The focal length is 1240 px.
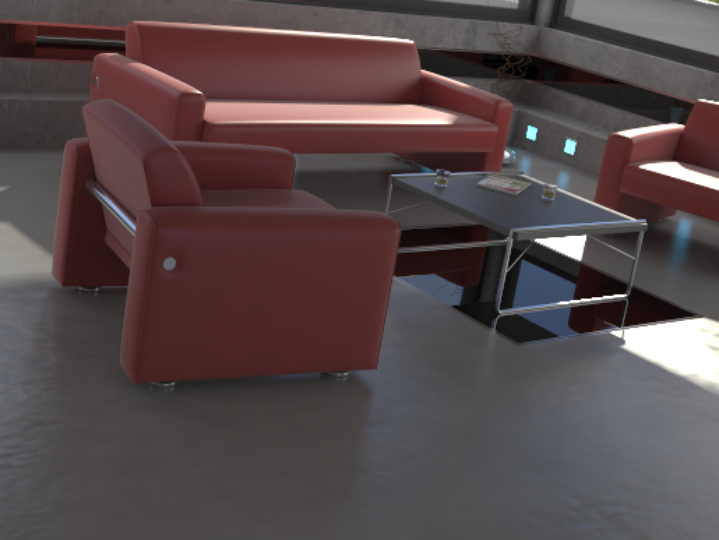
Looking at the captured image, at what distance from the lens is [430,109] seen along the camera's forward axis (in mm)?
8307

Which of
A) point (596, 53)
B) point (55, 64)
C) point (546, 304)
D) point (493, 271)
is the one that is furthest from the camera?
point (596, 53)

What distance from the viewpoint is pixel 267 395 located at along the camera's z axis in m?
4.72

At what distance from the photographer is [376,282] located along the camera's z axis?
4858 millimetres

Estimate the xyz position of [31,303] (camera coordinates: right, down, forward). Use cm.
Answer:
(-137, 14, 521)

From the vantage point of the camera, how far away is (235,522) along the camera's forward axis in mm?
3811

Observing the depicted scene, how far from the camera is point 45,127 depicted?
7.65 metres

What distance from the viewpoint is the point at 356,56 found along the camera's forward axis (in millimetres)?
8297

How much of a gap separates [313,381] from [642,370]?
5.36 ft

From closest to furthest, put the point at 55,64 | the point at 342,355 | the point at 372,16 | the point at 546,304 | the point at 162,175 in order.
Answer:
the point at 162,175 < the point at 342,355 < the point at 546,304 < the point at 55,64 < the point at 372,16

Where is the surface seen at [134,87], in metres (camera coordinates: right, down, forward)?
(-1.27, -1.03, 6.97)

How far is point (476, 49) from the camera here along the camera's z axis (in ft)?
33.1

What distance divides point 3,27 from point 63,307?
3038 millimetres

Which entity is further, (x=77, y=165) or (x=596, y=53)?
(x=596, y=53)

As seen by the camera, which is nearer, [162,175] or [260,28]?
[162,175]

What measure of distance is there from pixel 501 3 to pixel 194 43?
3665 mm

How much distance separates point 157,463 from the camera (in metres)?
4.08

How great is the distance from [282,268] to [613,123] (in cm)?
591

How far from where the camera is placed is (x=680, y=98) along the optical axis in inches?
371

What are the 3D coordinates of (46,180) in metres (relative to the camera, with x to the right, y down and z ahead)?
(-1.76, -0.51, 6.99)

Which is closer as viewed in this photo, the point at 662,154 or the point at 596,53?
the point at 662,154

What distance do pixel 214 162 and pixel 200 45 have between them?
90.3 inches

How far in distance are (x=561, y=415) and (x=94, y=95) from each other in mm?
3735
